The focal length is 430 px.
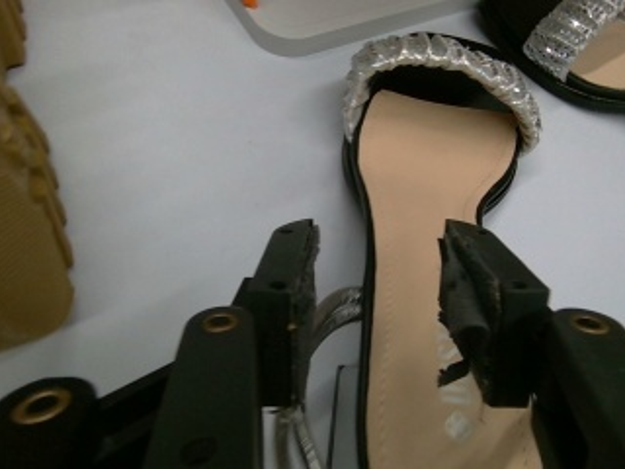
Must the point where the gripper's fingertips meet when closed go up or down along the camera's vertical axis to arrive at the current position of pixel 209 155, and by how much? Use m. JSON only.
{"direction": "up", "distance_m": 0.044}

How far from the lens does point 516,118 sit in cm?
20.8

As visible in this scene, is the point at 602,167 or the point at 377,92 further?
the point at 602,167

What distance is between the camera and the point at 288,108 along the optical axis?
21.8 centimetres

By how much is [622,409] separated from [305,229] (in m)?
0.07

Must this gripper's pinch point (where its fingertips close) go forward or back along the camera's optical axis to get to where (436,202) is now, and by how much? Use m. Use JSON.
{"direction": "forward", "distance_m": 0.064}

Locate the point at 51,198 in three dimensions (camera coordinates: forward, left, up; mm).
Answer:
(159, 93, 13)

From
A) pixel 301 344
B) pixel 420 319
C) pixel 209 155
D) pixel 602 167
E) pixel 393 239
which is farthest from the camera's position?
pixel 602 167

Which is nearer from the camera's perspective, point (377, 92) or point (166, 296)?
point (166, 296)

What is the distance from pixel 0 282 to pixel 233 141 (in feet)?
0.38

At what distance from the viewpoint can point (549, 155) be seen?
0.23 meters

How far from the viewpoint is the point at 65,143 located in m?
0.19

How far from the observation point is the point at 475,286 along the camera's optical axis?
85 millimetres

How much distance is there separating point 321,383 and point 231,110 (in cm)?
13.6

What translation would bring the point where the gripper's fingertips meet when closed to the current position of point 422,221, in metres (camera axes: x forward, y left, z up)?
(0.057, -0.027, 0.013)

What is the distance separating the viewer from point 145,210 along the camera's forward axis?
0.601ft

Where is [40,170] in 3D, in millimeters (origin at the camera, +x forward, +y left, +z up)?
(154, 95, 22)

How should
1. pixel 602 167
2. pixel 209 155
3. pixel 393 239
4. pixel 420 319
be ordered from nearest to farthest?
pixel 420 319
pixel 393 239
pixel 209 155
pixel 602 167

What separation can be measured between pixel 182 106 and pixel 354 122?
8.4 centimetres

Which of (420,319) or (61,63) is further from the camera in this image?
(61,63)

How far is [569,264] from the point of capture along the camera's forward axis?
19.7 centimetres

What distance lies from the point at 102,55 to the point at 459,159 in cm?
18.2

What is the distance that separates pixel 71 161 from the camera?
18.9cm

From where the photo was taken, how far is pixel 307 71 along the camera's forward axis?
231 mm

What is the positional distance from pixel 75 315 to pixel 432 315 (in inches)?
5.06

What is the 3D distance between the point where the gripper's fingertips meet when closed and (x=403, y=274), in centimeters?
4.2

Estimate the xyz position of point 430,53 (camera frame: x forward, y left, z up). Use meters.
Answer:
(0.182, -0.052, 0.079)
